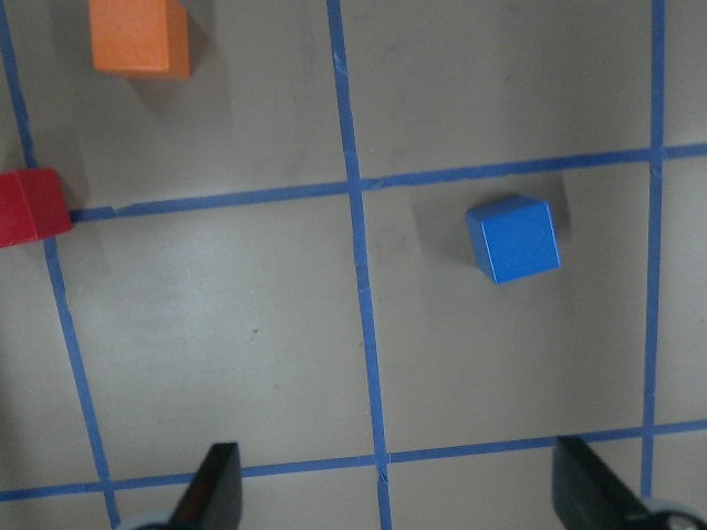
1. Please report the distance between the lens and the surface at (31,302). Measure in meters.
Roughly 0.421 meters from the viewpoint.
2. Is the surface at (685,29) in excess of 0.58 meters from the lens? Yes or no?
no
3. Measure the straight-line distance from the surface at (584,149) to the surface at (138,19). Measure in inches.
approx 13.1 inches
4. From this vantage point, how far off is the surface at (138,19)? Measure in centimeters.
It's 32.9 centimeters away.
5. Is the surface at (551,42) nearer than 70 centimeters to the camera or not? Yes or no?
yes
